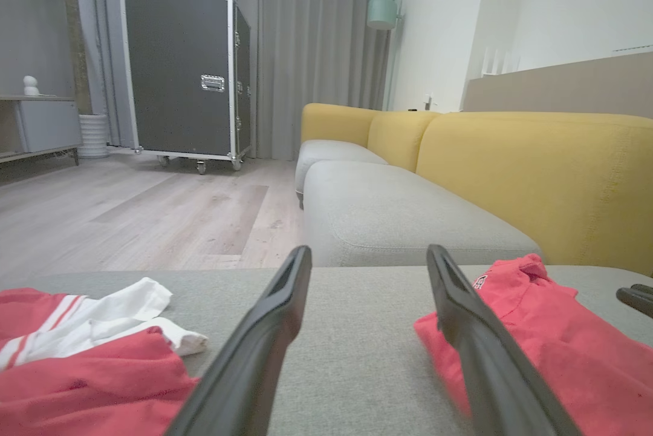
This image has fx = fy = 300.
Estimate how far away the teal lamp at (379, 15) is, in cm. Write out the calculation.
True span ~ 27.8 cm
Opposite edges: (367, 15), (397, 15)
Span in the image = 397 - 367 = 30 px
Depth = focal length * true span / span in the image = 300 * 27.8 / 30 = 278.0 cm
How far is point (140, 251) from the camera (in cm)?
112.5
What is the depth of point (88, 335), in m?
0.21
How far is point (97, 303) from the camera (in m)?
0.25
